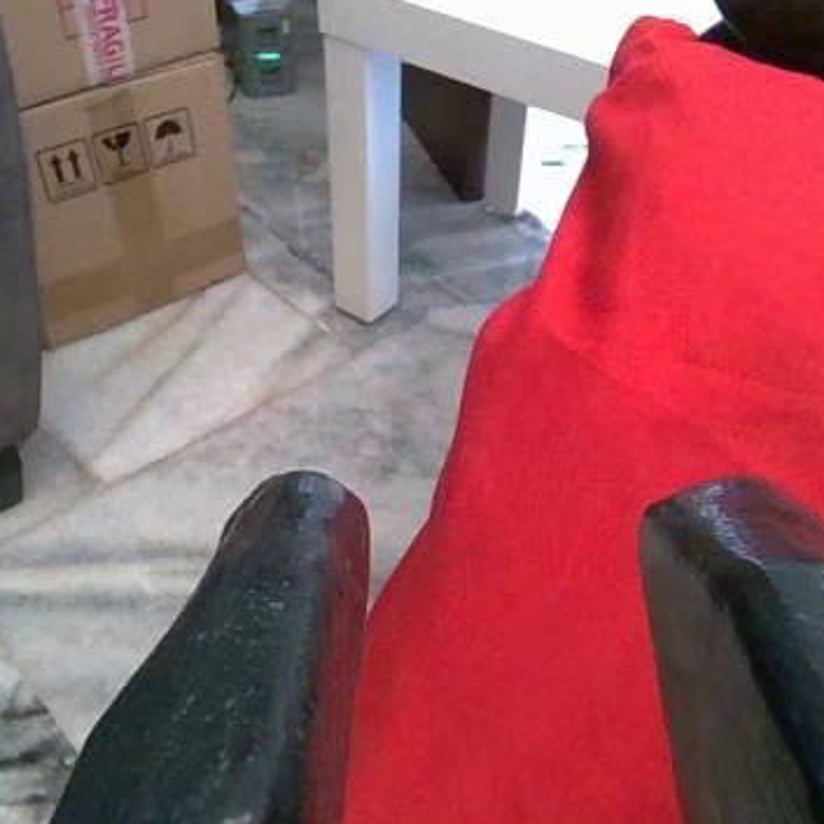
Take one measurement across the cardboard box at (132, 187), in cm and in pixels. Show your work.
Physical size ≈ 21.6 cm
Endpoints: (121, 85), (146, 308)
Size in the image = sqrt((146 - 121)^2 + (308 - 85)^2) = 224 px
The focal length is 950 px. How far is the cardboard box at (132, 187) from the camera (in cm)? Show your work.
Distance = focal length * physical size / size in the image = 950 * 21.6 / 224 = 91.6 cm
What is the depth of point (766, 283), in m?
0.26
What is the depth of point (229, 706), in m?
0.06
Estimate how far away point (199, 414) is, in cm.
86.7
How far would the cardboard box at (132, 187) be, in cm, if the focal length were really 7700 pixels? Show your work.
Distance = focal length * physical size / size in the image = 7700 * 21.6 / 224 = 742.5 cm
